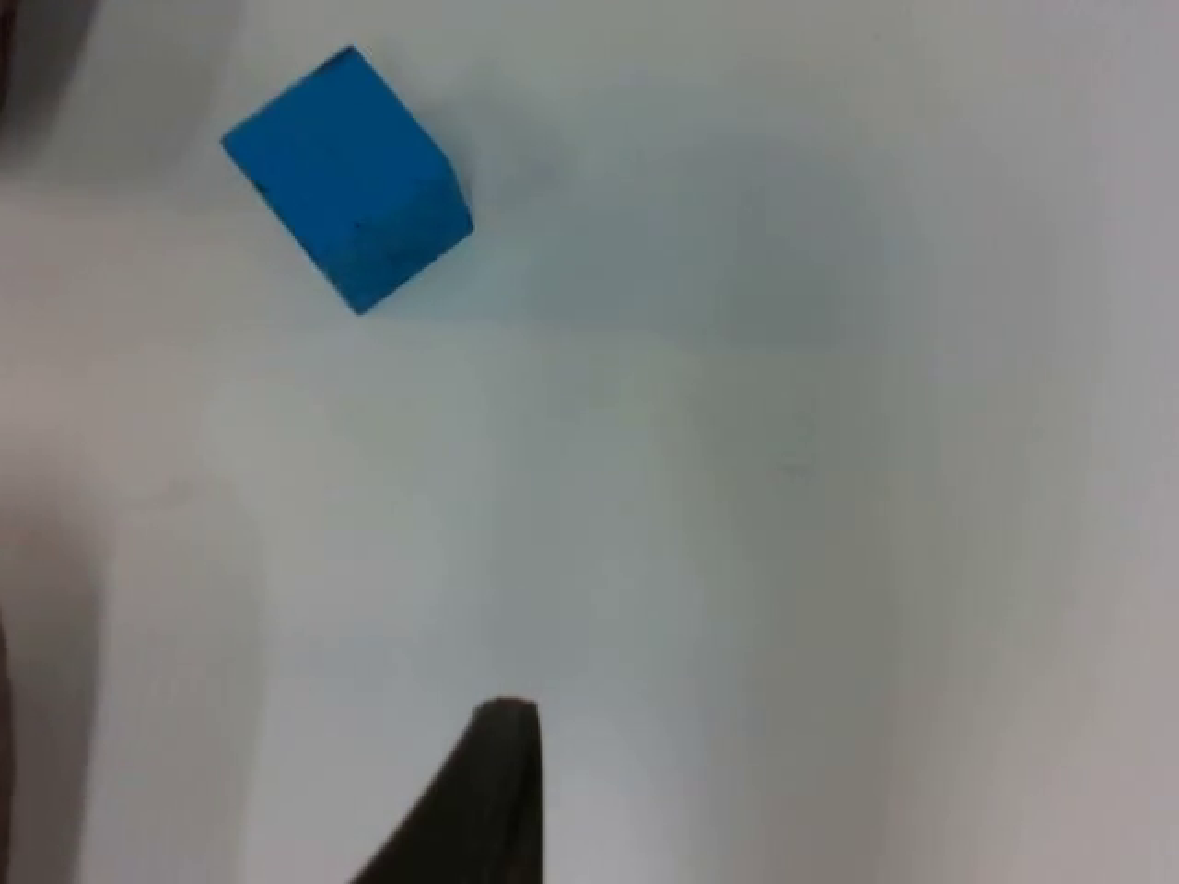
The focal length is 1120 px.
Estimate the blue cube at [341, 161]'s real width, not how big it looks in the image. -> 2.6 inches wide.
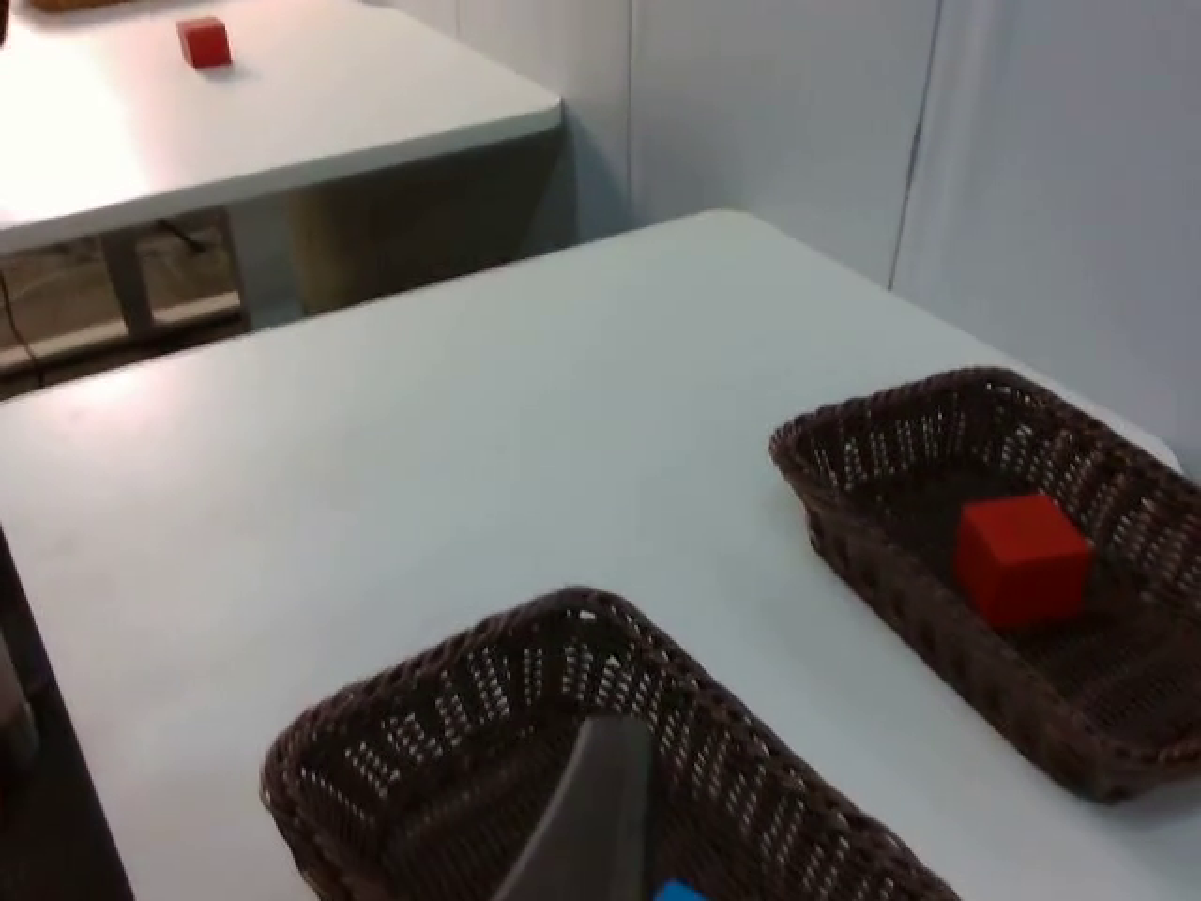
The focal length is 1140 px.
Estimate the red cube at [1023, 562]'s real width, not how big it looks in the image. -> 2.8 inches wide.
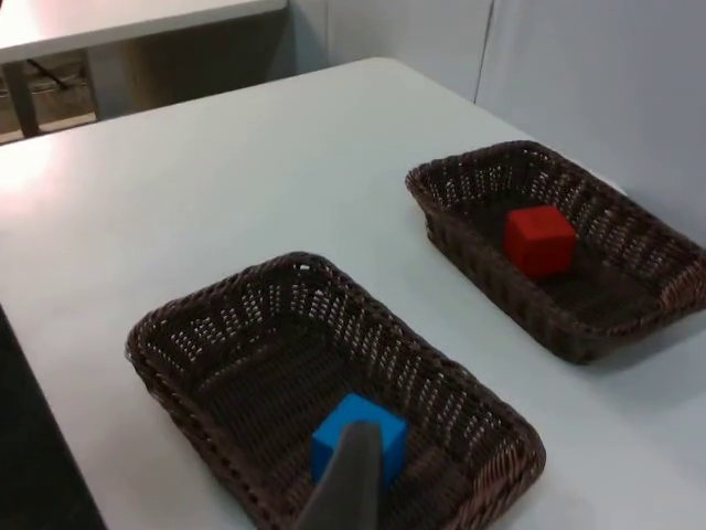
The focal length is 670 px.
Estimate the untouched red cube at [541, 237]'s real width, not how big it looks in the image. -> 2.6 inches wide.
